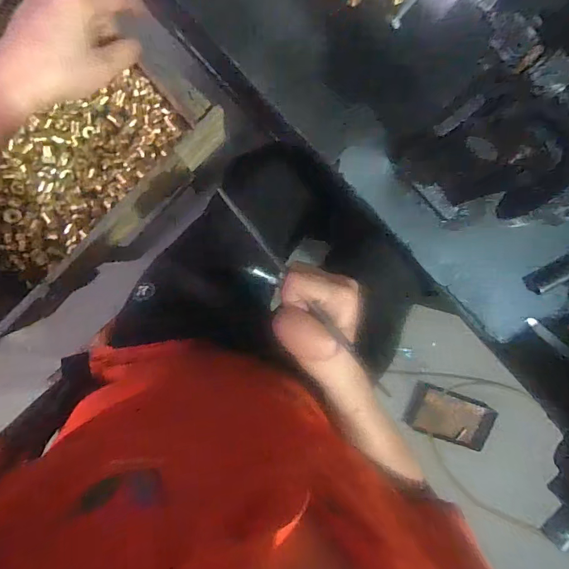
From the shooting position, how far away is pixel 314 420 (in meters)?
0.359

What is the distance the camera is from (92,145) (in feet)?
1.801

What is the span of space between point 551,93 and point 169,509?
1.114 ft

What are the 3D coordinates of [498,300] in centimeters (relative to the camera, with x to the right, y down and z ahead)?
(24.4, 1.8, 46.2)

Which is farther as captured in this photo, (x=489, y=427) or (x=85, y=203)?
(x=489, y=427)

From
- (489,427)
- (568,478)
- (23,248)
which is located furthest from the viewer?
(489,427)

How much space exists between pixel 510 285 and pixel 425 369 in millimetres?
697

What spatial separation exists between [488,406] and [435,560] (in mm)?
964

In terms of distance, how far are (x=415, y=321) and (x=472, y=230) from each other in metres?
0.724

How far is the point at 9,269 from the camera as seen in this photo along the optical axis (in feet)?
1.726

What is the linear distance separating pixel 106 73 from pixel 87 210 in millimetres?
245

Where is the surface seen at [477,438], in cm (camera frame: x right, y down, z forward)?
(54.1, 43.3, 113.6)

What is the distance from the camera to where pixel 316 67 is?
0.408 m

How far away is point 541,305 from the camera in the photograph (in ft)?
1.540

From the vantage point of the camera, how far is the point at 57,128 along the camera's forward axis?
1.764ft

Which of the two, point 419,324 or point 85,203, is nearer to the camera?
point 85,203

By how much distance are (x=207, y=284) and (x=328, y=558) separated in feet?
1.156

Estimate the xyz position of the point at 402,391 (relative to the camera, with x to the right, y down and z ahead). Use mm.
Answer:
(322, 293, 1104)

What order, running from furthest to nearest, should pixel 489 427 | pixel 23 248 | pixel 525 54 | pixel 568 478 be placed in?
pixel 489 427
pixel 23 248
pixel 568 478
pixel 525 54

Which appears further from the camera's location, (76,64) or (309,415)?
(309,415)

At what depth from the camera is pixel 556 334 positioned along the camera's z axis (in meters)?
0.475

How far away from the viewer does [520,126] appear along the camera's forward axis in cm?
29.8

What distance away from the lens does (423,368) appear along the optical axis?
1.102 m
